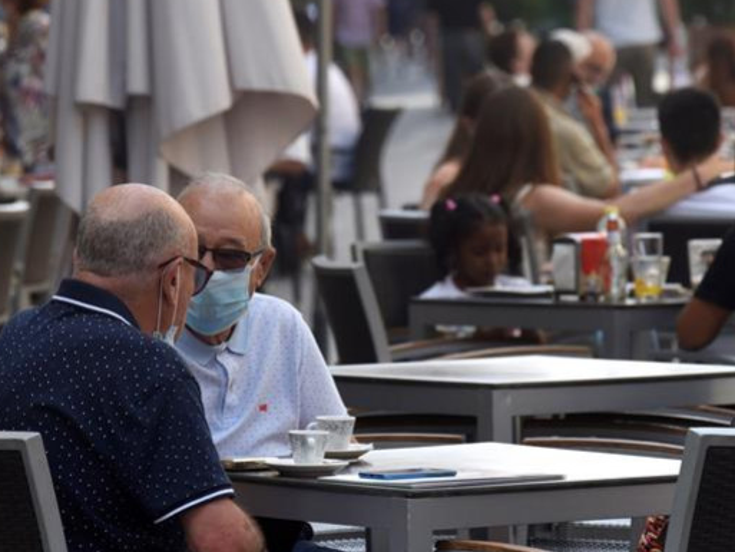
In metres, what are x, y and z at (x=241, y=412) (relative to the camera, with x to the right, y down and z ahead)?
(-0.26, 0.28, 9.58)

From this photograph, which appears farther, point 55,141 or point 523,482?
point 55,141

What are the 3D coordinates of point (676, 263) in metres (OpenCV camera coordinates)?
(1.03, -0.04, 15.45)

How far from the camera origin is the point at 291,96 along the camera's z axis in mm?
14151

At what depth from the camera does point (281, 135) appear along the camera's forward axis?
14.2 m

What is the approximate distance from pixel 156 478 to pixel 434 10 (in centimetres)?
4711

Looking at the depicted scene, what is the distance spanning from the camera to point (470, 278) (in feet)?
49.2

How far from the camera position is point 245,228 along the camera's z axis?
9613 millimetres

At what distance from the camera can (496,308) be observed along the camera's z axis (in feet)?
47.5

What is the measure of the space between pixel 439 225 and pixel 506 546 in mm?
7288

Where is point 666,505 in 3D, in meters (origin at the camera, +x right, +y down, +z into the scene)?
(0.54, 0.41, 8.36)

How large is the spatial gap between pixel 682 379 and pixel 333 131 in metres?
18.3

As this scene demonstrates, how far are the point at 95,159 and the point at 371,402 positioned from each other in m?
3.24

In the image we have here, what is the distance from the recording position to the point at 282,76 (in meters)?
13.8

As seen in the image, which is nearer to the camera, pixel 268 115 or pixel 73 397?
pixel 73 397

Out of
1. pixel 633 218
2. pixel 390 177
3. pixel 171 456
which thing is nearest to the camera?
pixel 171 456

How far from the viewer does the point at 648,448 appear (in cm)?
1128

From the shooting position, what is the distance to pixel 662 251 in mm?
15166

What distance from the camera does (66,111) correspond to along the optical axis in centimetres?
1385

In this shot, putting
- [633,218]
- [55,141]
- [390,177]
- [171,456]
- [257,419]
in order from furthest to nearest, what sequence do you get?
[390,177]
[633,218]
[55,141]
[257,419]
[171,456]

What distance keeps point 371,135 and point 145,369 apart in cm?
2033

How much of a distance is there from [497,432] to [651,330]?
4.12 meters

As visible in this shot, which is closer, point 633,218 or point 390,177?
point 633,218
